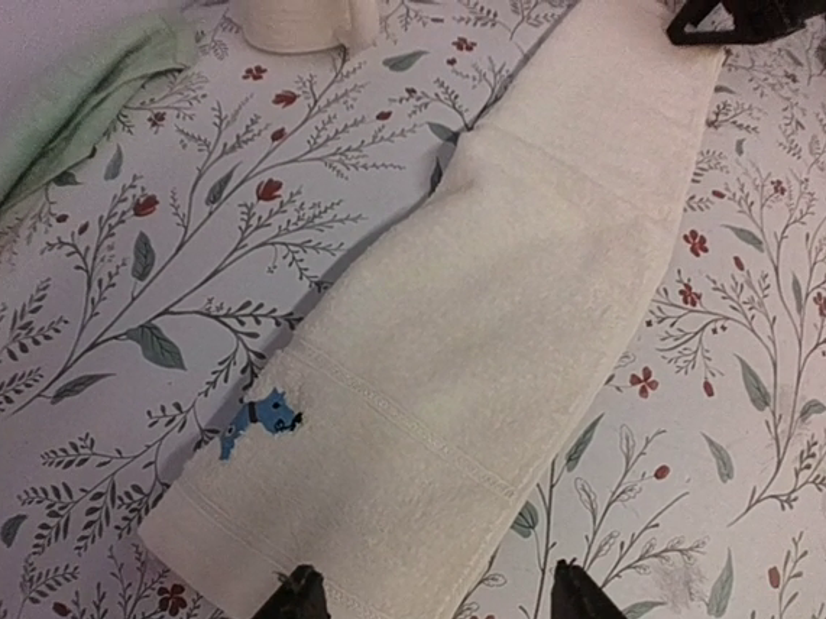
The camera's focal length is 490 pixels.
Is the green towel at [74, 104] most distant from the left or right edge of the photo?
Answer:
right
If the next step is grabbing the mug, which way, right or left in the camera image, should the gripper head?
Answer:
left
